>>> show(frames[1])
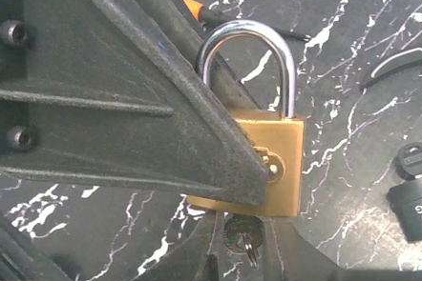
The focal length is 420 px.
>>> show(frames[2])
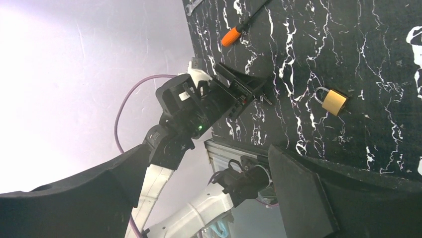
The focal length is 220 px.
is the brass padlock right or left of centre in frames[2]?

Right

